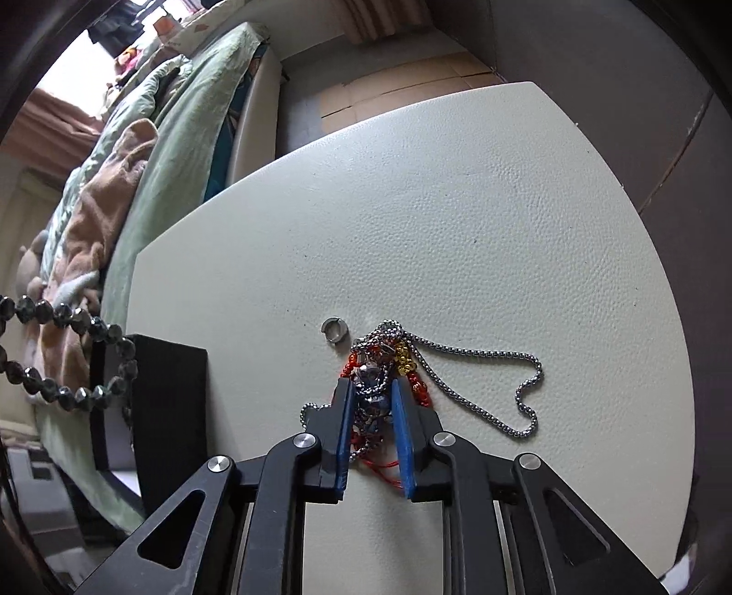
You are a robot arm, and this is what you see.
what is distance of point (442, 330) to the camera
Report lengths in metres. -> Approx. 0.123m
How far does the camera sit from point (223, 417)? Report lengths in metres. -> Approx. 0.153m
Camera distance of point (292, 81)? Report lengths in metres. -> Approx. 1.012m
How far back from the lens is point (590, 300)? Report lengths in metres. -> Approx. 0.100m
Do you think point (524, 337) or point (161, 360) is closer to the camera? -> Point (524, 337)
Kindly provide the distance between point (524, 337) and point (292, 81). Report lengths in metres. -> Approx. 1.552m
